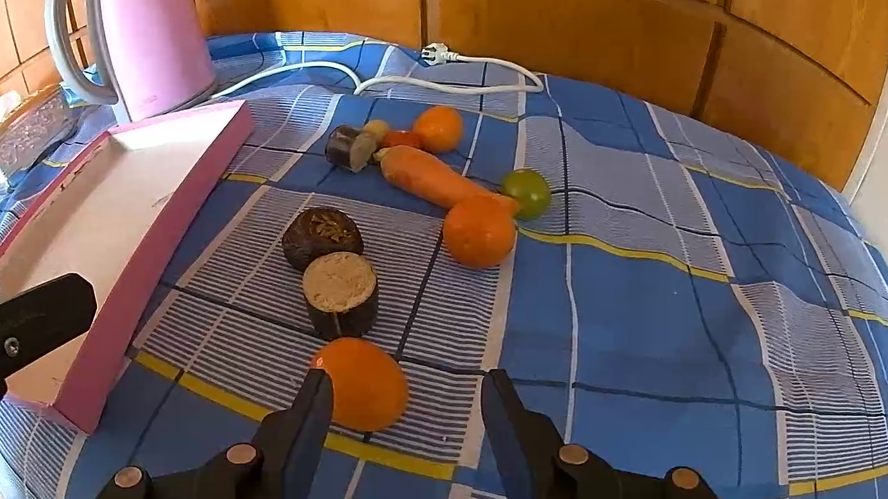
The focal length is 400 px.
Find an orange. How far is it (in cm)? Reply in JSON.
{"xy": [369, 385], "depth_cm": 13.9}
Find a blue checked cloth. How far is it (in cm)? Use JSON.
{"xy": [697, 306], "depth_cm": 19.3}
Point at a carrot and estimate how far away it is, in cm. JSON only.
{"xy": [419, 173], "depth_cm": 25.0}
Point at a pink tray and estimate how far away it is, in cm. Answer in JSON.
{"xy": [113, 220], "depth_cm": 24.8}
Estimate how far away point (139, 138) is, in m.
0.33
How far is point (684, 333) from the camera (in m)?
0.18
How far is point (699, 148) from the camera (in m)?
0.34
